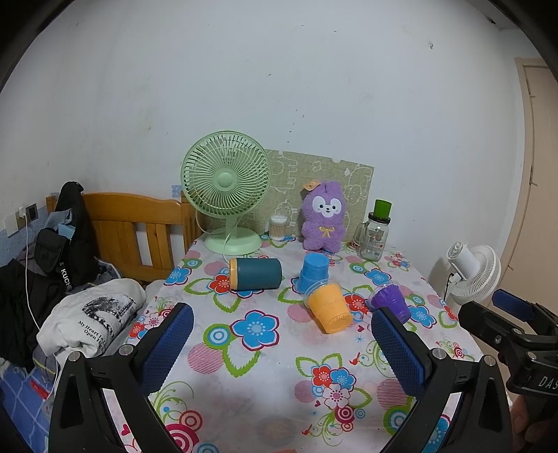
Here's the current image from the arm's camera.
(1) Determine the 3D coordinates of the purple plush toy in the camera frame, defined as x right, y down, z forward, and express them in centimetres.
Solution: (13.0, -6.4, 62.5)
(2) From the gripper camera's point of view, where exactly is the cotton swab jar? Please answer with x, y, z in centimetres using the axes x right, y down, z forward.
Solution: (-0.8, -5.0, 68.6)
(3) Compute the position of the green lid relative to the camera in centimetres. Axis convention: x right, y down, z forward.
Solution: (29.5, -10.0, 57.4)
(4) Give the 3D coordinates of the green desk fan relative to the camera origin, in centimetres, with the axis convention x right, y down, z forward.
Solution: (-12.2, -11.6, 46.8)
